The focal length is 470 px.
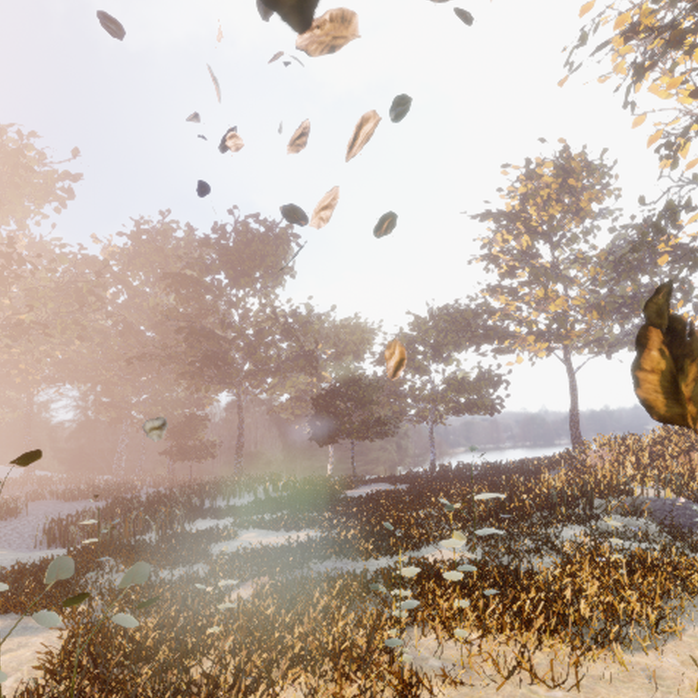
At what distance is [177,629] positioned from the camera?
7.02 m

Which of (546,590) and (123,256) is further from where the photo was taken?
(123,256)

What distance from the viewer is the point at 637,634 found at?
697 centimetres

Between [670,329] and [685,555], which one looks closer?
[670,329]

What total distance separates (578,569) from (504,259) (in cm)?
4995

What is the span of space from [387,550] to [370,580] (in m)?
2.65

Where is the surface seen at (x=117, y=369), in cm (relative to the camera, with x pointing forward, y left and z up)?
(6073, 3076, -294)

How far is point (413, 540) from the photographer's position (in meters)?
13.1

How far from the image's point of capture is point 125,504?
85.9ft

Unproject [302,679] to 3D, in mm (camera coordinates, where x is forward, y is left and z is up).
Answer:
(5857, 634, -4462)

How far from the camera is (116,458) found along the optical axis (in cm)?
6007

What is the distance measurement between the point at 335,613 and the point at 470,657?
2540 mm

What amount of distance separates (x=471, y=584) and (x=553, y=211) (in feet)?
160

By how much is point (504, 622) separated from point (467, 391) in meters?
43.8

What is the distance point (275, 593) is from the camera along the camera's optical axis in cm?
948

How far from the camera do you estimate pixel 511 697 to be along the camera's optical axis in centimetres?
538

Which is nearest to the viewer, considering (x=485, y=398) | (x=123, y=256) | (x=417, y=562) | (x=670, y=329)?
(x=670, y=329)

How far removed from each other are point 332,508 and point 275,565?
377 inches

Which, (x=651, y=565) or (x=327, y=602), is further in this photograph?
(x=651, y=565)

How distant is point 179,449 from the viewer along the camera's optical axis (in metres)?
47.3

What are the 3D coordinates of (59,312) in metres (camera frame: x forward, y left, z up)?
(43.81, 27.61, 3.30)

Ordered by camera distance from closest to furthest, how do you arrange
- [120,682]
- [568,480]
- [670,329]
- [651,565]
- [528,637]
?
[670,329] < [120,682] < [528,637] < [651,565] < [568,480]

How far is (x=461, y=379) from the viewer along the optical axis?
5119cm
